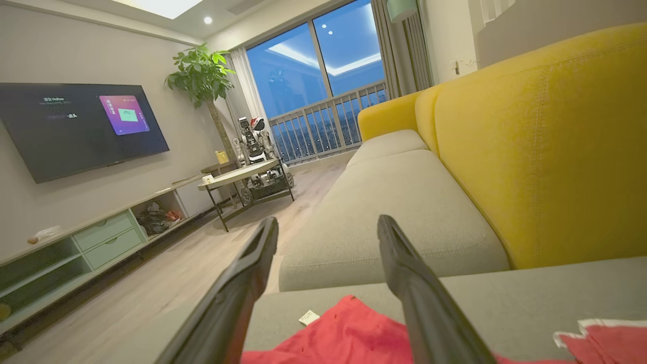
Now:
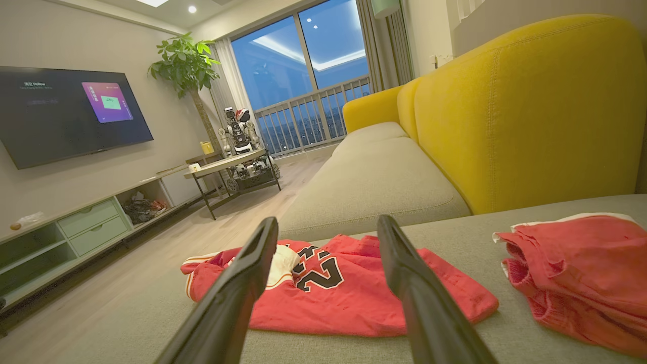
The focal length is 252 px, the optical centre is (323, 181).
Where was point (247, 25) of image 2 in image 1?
[262, 33]
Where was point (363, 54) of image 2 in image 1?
[378, 58]
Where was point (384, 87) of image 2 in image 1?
[401, 92]
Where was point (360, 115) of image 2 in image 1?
[376, 123]
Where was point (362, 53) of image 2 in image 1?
[377, 57]
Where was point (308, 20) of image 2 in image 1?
[323, 26]
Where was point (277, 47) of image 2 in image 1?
[292, 54]
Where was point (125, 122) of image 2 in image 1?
[141, 134]
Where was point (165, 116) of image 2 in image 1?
[180, 126]
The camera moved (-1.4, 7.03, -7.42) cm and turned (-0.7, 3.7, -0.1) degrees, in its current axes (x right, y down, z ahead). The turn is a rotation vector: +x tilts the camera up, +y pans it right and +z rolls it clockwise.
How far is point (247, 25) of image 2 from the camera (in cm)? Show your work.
Same point in image 1: (262, 33)
Lens distortion: small
Without the rotation = (262, 33) rotated by (0.7, -3.7, 0.1) degrees = (244, 26)
Shift in x = 244 - 247 = -3 px, too small to triangulate
Depth by eye ≈ 313.0 cm
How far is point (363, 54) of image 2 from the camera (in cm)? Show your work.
Same point in image 1: (378, 58)
Lens distortion: small
Without the rotation = (378, 58) rotated by (0.7, -3.7, 0.1) degrees = (362, 56)
Shift in y = 56 - 54 = 2 px, too small to triangulate
Depth by eye ≈ 317.0 cm
